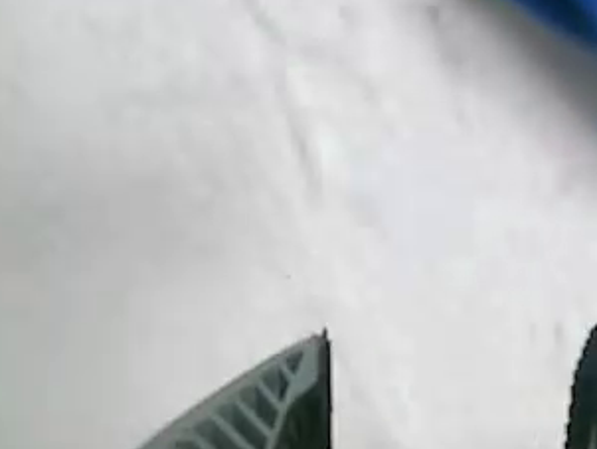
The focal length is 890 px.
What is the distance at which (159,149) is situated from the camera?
0.847 ft

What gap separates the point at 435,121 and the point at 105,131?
9.6 cm

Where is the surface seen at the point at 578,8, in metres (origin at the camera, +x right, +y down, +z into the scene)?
(0.067, -0.052, 0.208)

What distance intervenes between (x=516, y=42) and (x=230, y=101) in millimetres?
80

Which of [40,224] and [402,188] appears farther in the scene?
[40,224]

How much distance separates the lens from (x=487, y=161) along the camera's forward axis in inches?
9.07

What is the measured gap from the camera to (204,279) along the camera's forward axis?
0.262 metres

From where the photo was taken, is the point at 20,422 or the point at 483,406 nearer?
the point at 483,406

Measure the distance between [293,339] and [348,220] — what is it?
3.9cm

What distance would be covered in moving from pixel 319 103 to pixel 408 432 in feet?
0.314

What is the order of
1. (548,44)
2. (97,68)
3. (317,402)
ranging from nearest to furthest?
(317,402) < (548,44) < (97,68)

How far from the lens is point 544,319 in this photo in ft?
0.770

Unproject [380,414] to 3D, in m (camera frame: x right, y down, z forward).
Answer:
(0.023, 0.054, 0.254)

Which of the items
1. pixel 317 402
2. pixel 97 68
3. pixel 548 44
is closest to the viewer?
pixel 317 402

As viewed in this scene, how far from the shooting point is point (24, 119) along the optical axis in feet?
0.882

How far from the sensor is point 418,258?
242mm

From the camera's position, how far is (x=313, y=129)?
0.797 ft

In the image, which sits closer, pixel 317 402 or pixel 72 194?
pixel 317 402

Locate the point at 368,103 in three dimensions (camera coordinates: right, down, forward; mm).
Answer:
(19, -32, 237)

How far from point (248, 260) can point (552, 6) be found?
4.27 inches

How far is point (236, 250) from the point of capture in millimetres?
257

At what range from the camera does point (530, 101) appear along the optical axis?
0.224 meters

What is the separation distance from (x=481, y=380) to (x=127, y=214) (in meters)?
0.112
